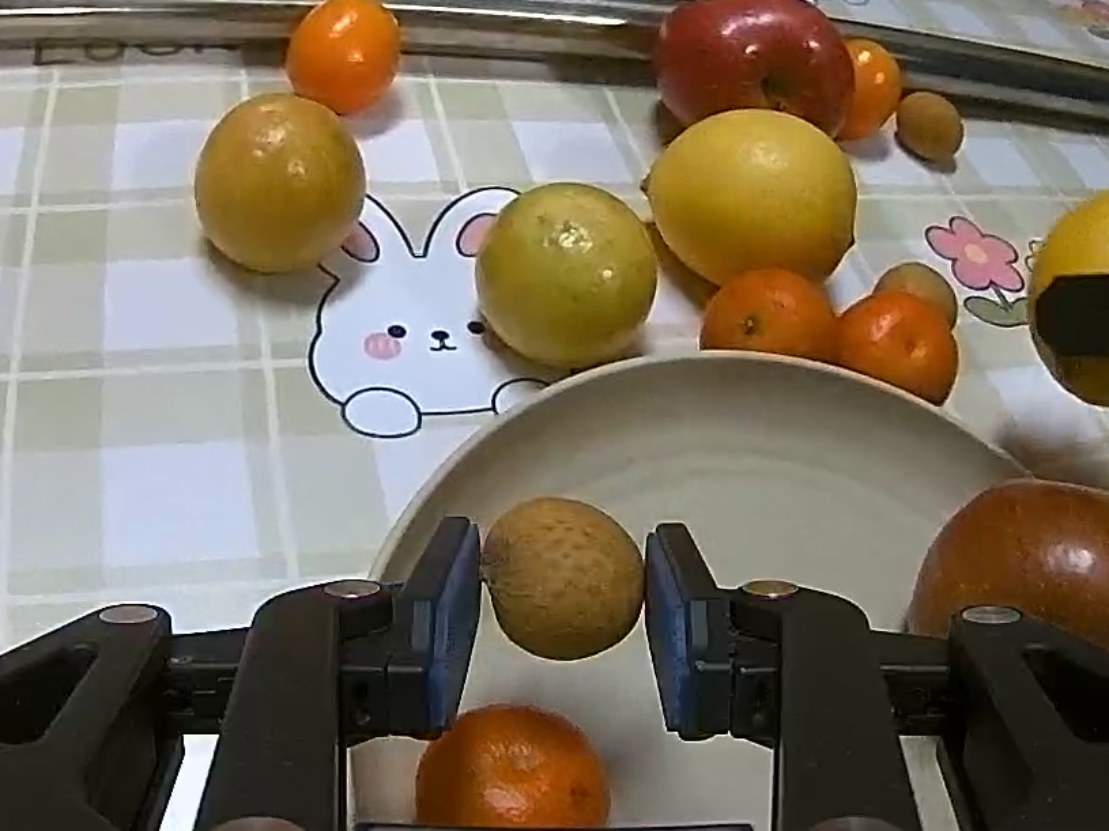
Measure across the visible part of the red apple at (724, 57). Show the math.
Real span ≈ 6.5 cm
Opposite edges: (654, 55), (852, 63)
Span in pixels = √((852 − 654)² + (63 − 55)²) = 198 px
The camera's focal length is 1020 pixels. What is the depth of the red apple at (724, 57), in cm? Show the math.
Depth = focal length × real span ÷ span in pixels = 1020 × 6.5 ÷ 198 = 33.5 cm
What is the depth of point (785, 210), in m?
0.26
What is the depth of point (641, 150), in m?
0.34
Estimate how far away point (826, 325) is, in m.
0.25
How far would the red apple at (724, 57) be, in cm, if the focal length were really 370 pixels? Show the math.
Depth = focal length × real span ÷ span in pixels = 370 × 6.5 ÷ 198 = 12.1 cm
